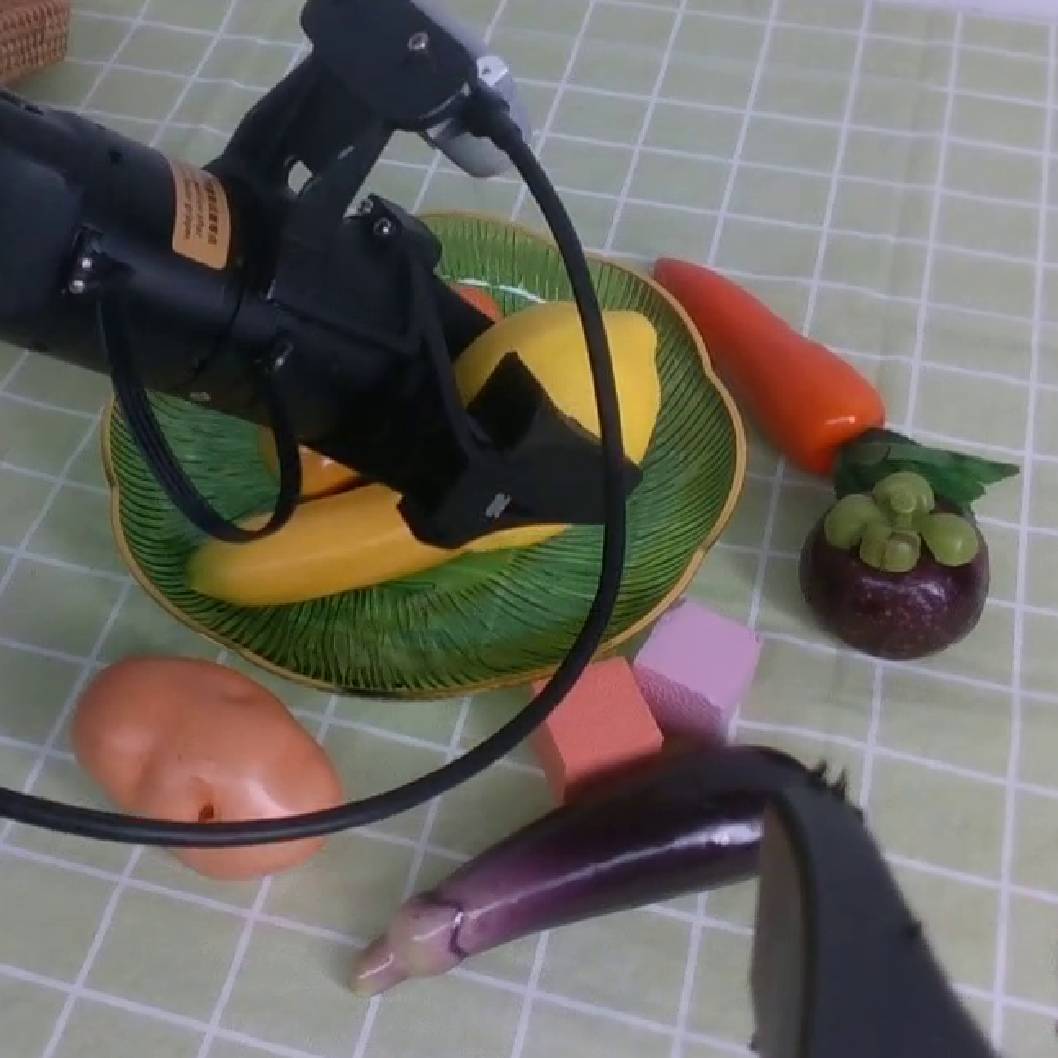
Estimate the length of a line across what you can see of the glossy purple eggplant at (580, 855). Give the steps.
True size ≈ 3.6 cm
Edge pixels: (565, 805), (599, 916)
Apparent size = √((599 - 565)² + (916 - 805)²) = 116 px
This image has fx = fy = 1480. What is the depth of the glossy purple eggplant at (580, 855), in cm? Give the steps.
Distance from the camera = focal length · true size / apparent size = 1480 · 3.6 / 116 = 45.9 cm
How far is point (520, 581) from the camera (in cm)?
58.4
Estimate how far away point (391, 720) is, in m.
0.549
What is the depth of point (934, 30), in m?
0.791
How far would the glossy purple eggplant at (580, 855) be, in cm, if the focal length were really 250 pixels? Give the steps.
Distance from the camera = focal length · true size / apparent size = 250 · 3.6 / 116 = 7.8 cm
